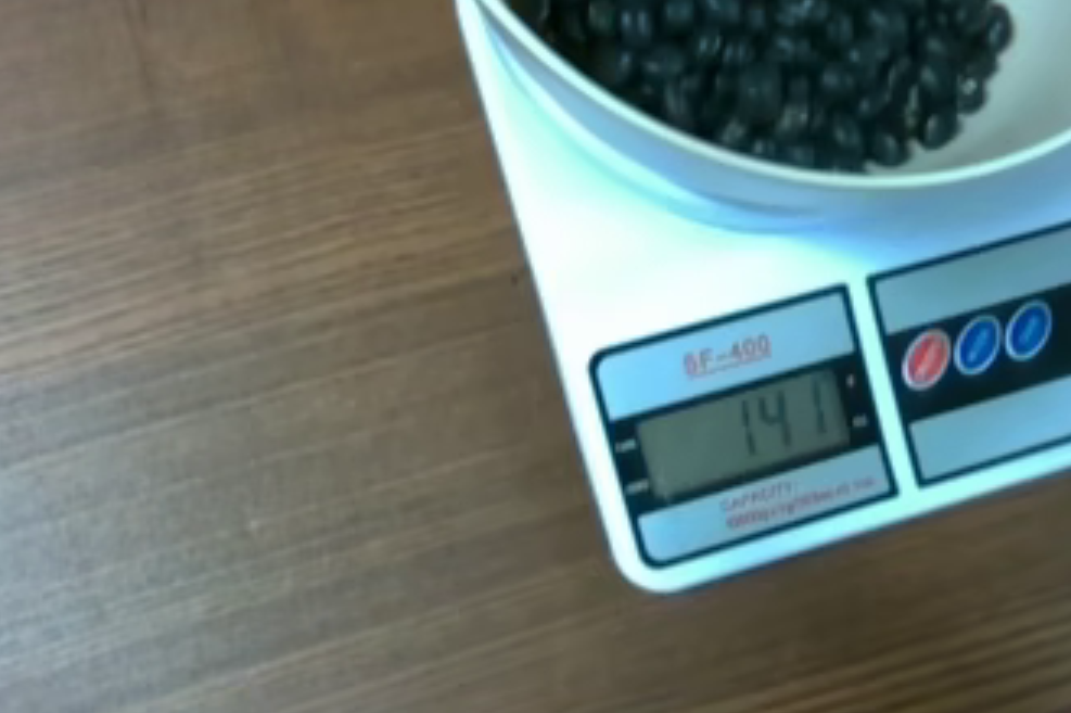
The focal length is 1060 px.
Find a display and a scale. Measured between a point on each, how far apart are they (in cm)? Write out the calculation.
Display: at (773, 424), depth ≈ 26.4 cm
Scale: at (838, 372), depth ≈ 26.5 cm
Offset in the image plane ≈ 2.1 cm
Depth offset = 26.5 - 26.4 = 0.1 cm
Total distance = sqrt(offset in the image plane^2 + depth offset^2) = sqrt(2.1^2 + 0.1^2) = 2.1 cm
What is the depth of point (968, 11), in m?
0.241
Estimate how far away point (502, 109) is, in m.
0.256
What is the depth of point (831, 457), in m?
0.266
